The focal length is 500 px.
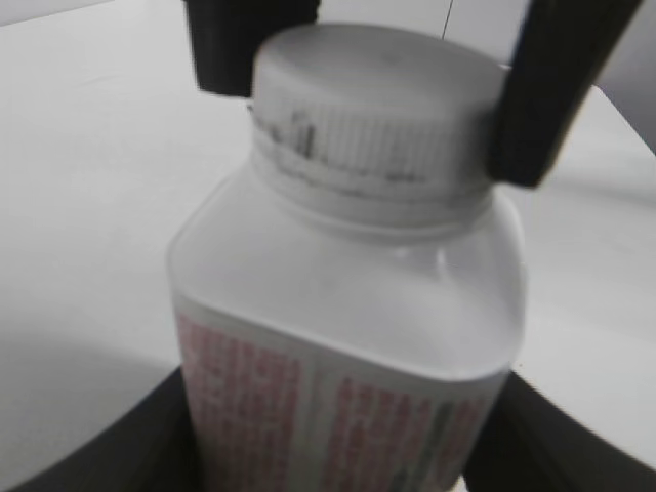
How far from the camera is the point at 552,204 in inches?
11.35

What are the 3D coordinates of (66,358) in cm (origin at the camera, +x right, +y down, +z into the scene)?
(-8.6, 4.2, 16.7)

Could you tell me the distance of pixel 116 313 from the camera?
18.7 cm

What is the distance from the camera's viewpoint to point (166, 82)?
391 millimetres

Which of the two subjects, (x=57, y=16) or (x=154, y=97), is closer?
(x=154, y=97)

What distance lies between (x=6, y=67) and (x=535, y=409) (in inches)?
16.54

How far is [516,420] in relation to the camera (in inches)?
3.10

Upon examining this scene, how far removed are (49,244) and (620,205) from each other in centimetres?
30.0

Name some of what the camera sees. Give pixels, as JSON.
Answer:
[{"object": "cap", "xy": [374, 112]}]

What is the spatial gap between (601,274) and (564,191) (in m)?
0.080

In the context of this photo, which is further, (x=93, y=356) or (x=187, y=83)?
(x=187, y=83)

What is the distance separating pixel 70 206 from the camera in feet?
0.785

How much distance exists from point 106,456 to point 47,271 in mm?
156

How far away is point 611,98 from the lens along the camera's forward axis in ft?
1.694

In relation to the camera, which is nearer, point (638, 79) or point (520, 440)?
point (520, 440)

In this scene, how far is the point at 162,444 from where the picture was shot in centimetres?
7.2

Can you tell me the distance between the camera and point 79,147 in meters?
0.289

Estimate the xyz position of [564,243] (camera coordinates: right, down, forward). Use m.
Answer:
(0.119, 0.007, 0.255)
